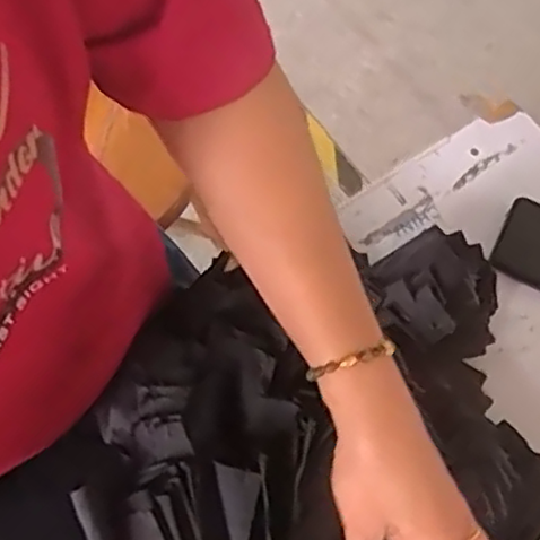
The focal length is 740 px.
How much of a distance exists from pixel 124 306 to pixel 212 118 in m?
0.192

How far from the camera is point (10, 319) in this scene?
0.382 m

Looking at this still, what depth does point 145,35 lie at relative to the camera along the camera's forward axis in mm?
331

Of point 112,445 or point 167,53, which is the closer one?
point 167,53

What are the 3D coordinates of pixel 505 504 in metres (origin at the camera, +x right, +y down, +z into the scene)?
(0.184, 0.183, 0.568)

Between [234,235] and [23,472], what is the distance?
1.133 ft

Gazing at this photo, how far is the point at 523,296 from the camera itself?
0.672 m

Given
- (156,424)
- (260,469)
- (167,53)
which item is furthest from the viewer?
(156,424)

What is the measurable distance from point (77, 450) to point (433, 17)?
1478mm

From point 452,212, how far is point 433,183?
3.5 cm

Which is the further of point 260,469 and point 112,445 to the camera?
point 112,445

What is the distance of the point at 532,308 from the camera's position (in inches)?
26.42

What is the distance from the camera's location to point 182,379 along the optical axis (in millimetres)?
583

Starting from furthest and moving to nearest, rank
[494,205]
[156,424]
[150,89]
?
[494,205]
[156,424]
[150,89]

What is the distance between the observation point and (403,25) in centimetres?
177.0

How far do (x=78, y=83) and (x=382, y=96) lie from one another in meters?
1.490

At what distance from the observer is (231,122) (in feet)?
1.266

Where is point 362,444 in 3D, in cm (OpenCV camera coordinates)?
(4.9, 9.3, 39.3)

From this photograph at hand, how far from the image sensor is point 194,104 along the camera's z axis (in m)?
0.377

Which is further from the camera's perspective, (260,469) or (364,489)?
(260,469)

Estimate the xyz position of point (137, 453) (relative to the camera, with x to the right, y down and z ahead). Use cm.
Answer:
(-10.8, 15.0, 61.0)

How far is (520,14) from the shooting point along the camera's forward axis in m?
1.762

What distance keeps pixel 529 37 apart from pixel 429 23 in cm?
23.5
